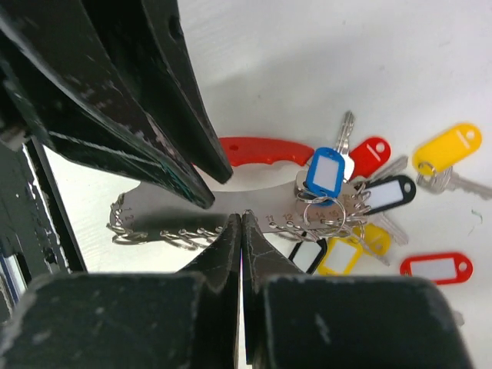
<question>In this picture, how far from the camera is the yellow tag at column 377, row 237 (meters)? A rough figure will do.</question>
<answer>around 0.22 meters</answer>
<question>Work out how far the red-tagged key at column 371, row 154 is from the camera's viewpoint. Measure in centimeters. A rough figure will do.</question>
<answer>around 22 centimeters</answer>
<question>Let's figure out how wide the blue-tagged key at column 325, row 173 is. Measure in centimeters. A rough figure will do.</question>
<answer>around 2 centimeters</answer>
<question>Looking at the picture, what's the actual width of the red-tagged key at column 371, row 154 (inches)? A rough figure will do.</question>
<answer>around 1 inch</answer>
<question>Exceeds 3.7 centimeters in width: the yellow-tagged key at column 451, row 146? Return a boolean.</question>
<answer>false</answer>
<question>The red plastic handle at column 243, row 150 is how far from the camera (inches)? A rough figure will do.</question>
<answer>around 9 inches</answer>
